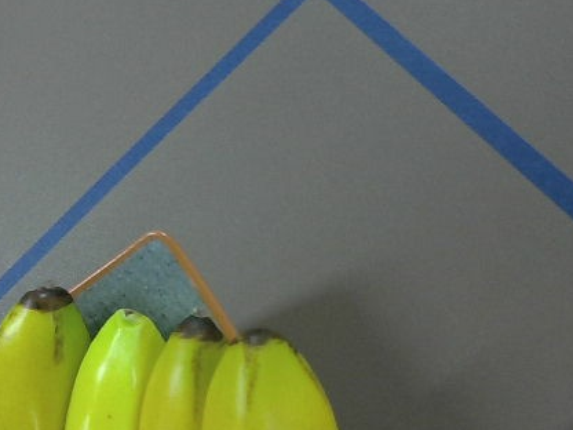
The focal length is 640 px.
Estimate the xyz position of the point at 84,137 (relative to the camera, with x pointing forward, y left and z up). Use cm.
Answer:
(33.8, 10.9, 4.2)

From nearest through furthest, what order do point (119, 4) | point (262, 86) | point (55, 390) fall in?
point (55, 390), point (262, 86), point (119, 4)

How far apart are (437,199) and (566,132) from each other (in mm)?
53

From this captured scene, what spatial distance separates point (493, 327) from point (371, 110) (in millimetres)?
103

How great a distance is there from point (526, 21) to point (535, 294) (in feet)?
0.361

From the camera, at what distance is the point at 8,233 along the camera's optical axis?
0.342m

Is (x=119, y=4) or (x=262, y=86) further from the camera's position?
(x=119, y=4)

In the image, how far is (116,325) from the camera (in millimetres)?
212

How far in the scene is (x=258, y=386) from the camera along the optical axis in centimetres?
16.2

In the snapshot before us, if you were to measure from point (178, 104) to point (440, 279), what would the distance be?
15.5 centimetres

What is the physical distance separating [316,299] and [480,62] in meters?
0.118

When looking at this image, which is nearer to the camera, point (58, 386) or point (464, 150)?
point (58, 386)

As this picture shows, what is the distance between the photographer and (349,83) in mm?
288

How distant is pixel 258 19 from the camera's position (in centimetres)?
31.5

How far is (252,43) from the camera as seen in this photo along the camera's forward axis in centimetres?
31.3

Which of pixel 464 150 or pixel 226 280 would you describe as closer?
pixel 464 150

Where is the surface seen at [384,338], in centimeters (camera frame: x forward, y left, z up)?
(25.6, -3.9, -4.9)

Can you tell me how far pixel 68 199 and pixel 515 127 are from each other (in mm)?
220

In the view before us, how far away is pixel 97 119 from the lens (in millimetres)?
338

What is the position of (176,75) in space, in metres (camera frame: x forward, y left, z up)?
(0.325, 0.056, 0.072)

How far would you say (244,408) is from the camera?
0.529 ft

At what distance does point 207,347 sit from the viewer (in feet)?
0.627

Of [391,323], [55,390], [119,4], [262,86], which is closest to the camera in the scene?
[55,390]
